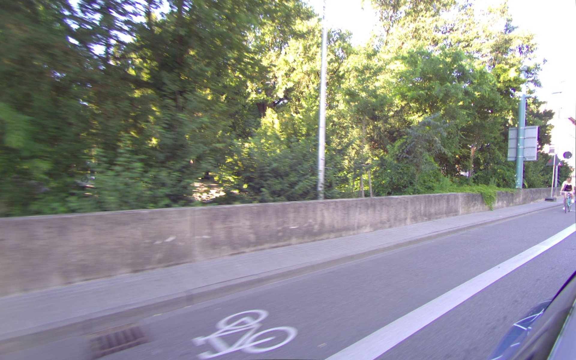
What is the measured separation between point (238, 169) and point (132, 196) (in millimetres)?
2285

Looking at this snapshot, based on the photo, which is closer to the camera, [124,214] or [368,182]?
[124,214]

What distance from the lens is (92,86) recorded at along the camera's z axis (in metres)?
5.01

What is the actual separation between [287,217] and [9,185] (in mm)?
4145

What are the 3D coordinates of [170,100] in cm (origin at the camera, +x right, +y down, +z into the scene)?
(-234, -151, 610)

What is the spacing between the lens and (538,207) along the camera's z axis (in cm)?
1341

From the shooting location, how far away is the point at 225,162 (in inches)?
244

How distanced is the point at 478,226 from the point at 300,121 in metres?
6.16

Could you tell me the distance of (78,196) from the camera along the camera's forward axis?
4.61 metres

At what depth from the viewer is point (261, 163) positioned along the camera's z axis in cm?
700

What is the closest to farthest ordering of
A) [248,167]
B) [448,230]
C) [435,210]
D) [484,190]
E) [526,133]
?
[248,167] → [448,230] → [435,210] → [484,190] → [526,133]

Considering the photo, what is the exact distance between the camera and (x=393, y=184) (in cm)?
1225

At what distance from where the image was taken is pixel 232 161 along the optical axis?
20.3ft

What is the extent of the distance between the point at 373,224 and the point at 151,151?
17.1ft

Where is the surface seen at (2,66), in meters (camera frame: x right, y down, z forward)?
(-3.71, -1.40, 3.92)

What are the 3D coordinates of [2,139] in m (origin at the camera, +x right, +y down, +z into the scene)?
(-3.96, -0.51, 4.19)

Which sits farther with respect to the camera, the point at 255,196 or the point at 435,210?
the point at 435,210

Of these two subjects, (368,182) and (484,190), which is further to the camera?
(368,182)

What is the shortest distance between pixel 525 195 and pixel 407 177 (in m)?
8.29

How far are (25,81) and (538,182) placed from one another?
1025 inches

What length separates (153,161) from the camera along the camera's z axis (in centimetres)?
530

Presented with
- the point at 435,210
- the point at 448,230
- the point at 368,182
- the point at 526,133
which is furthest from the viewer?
the point at 526,133

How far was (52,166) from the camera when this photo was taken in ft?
14.5
